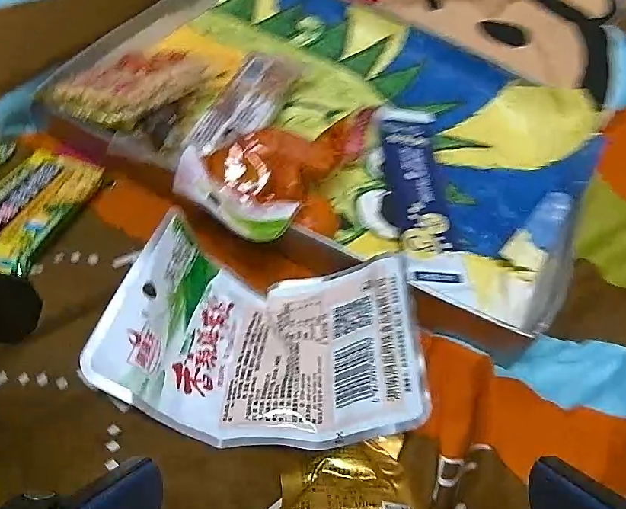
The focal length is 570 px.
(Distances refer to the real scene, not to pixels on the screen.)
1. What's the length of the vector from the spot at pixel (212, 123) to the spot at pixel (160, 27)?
Approx. 6.2 inches
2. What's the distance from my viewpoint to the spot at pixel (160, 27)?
Approx. 17.0 inches
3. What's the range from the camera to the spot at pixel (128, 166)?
Approx. 12.7 inches
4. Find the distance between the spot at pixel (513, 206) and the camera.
Approx. 14.5 inches
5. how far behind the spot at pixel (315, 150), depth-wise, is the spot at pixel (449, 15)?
Approx. 6.0 inches
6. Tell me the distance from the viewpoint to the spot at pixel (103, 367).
Approx. 8.1 inches
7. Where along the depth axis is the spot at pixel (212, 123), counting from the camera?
Approx. 13.2 inches
